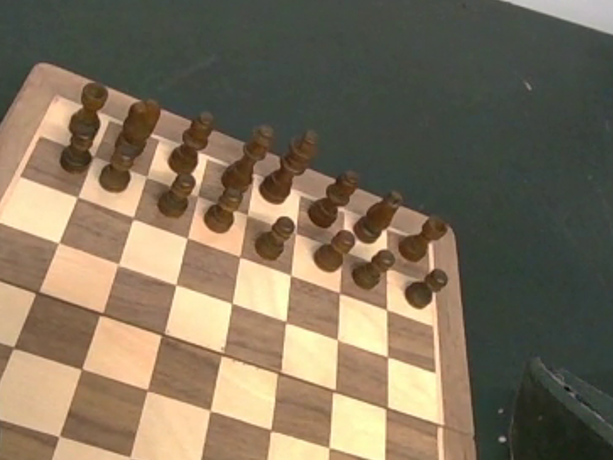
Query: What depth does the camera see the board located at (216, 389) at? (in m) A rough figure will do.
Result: 0.31
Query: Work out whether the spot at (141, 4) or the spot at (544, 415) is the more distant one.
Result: spot at (141, 4)
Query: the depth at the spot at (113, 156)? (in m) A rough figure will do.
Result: 0.33
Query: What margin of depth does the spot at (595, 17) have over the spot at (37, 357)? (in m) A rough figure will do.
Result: 0.57
